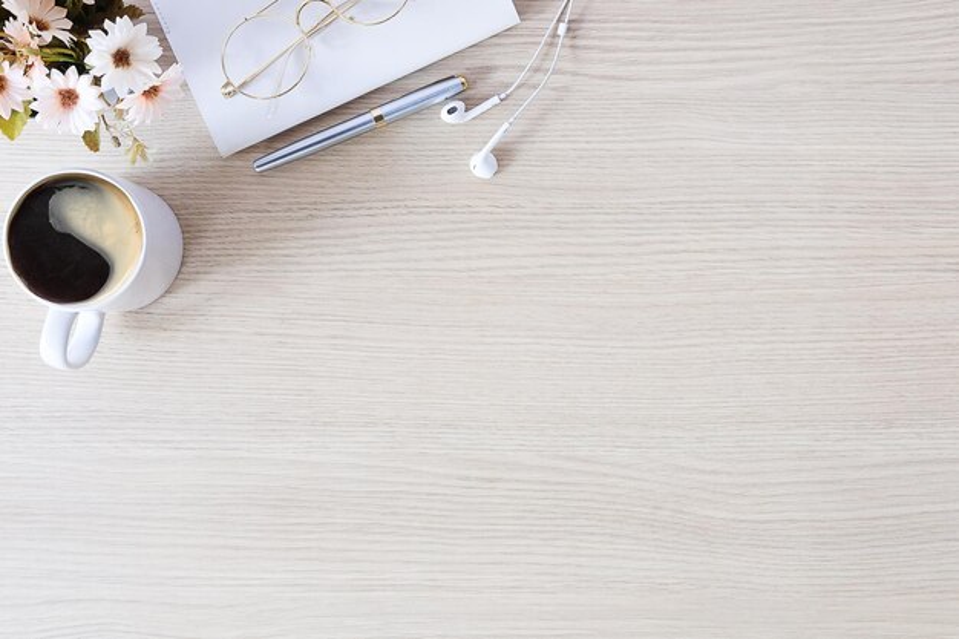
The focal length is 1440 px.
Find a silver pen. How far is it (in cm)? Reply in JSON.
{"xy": [363, 123], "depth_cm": 85.8}
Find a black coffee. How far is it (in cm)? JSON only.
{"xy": [74, 239], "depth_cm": 82.2}
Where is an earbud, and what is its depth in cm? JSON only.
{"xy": [466, 115], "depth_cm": 86.4}
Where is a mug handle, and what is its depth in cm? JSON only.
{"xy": [69, 337], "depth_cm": 83.0}
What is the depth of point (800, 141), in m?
0.87
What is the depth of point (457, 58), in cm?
87.2
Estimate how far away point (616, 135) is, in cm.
86.8
